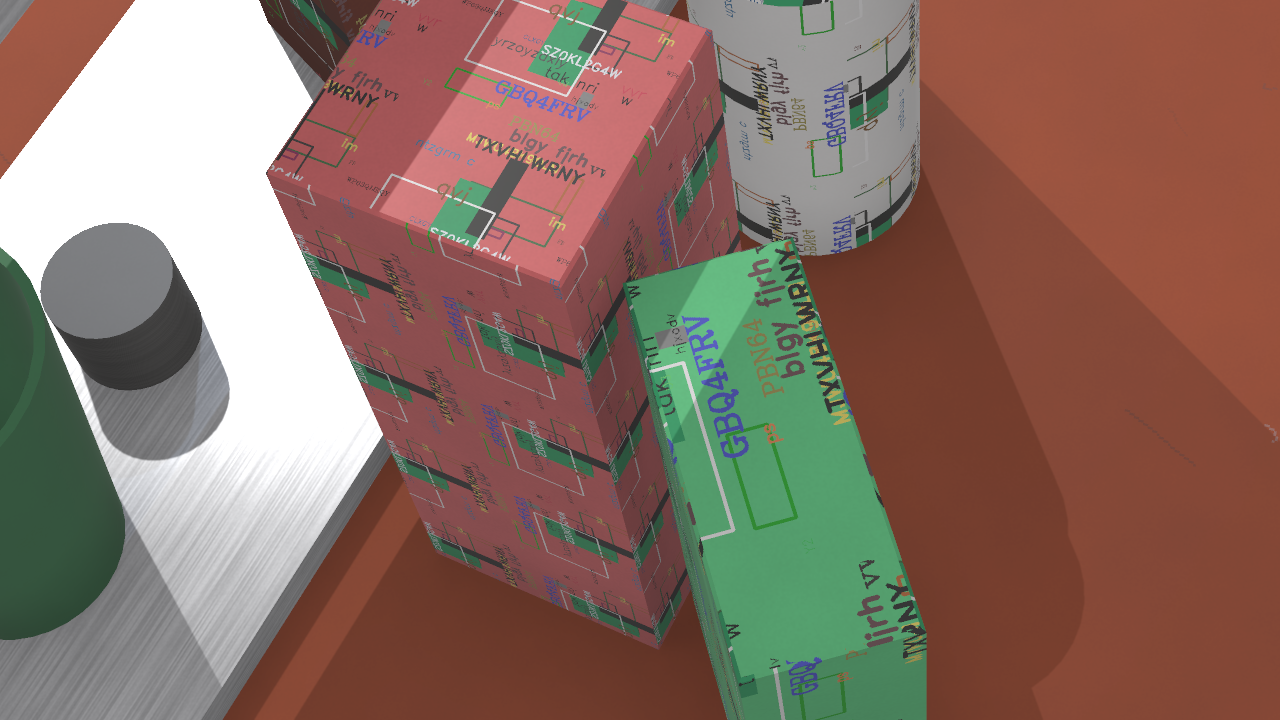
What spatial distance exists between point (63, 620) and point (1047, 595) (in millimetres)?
275

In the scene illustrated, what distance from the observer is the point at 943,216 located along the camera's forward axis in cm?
70.2

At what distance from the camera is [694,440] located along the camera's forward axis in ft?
1.558

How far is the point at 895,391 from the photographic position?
0.675 meters

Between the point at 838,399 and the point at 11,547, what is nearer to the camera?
the point at 838,399

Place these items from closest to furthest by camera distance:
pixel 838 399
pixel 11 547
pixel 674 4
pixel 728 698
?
1. pixel 838 399
2. pixel 728 698
3. pixel 11 547
4. pixel 674 4

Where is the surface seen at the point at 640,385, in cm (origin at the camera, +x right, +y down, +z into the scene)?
(0.0, 0.6, 54.2)

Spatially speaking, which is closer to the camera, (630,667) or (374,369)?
(374,369)

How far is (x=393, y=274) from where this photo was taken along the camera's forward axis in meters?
0.507

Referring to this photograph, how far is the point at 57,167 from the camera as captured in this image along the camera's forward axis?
732 mm

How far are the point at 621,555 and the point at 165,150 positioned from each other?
0.761 feet

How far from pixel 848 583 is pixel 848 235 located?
244 mm

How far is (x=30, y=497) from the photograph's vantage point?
23.15 inches

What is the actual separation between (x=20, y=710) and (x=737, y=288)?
269 mm

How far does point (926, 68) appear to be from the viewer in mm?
729

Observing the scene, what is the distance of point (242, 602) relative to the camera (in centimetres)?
65.1

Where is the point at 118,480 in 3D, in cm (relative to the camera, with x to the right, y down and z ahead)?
(-15.2, 3.5, 67.5)
